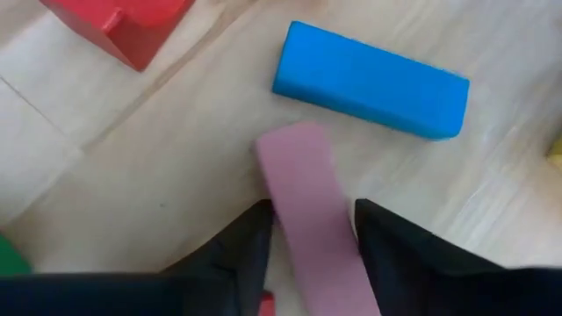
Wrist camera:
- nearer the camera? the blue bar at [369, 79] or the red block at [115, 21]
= red block
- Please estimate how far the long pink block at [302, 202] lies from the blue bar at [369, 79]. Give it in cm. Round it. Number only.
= 5
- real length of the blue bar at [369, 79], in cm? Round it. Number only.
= 7
